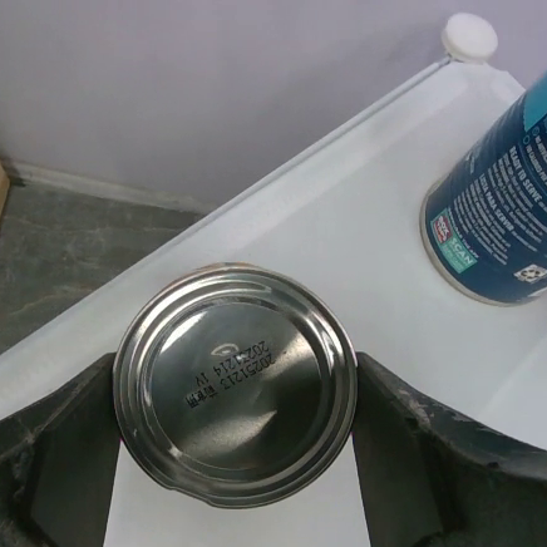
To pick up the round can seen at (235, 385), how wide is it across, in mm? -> 64 millimeters wide.
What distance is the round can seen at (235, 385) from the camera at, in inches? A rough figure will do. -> Roughly 5 inches from the viewpoint.
